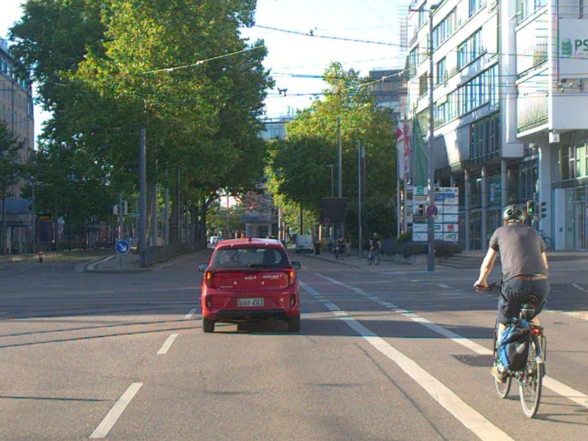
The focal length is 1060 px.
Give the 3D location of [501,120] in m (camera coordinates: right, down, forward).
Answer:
(14.06, -6.49, 72.22)

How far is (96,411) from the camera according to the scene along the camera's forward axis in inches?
349

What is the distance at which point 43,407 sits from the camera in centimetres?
906

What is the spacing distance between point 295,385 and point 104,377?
212 cm

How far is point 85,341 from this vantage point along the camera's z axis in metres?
15.2

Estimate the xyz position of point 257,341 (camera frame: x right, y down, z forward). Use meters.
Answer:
(-0.51, 1.61, 14.78)

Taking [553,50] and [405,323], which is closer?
[405,323]

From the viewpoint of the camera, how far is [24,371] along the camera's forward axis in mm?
11574

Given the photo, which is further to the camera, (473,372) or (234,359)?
(234,359)

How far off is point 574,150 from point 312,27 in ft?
142

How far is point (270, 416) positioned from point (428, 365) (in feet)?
12.2

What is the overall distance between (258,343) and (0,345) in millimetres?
3677

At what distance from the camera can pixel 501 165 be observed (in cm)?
7290

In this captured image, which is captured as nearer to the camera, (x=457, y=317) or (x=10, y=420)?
(x=10, y=420)

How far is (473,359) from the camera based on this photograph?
12826 mm

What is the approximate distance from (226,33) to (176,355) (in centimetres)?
6161

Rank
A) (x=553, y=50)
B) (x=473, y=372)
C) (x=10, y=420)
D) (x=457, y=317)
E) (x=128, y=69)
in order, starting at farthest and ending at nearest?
(x=553, y=50), (x=128, y=69), (x=457, y=317), (x=473, y=372), (x=10, y=420)

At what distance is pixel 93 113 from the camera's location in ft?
179

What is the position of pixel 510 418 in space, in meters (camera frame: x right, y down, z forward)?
(1.78, 1.55, 8.72)

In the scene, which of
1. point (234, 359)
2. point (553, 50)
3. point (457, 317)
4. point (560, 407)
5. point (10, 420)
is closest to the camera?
point (10, 420)

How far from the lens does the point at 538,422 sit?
28.3ft

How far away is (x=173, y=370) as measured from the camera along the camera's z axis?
11.6 m

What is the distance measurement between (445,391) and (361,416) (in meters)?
1.75
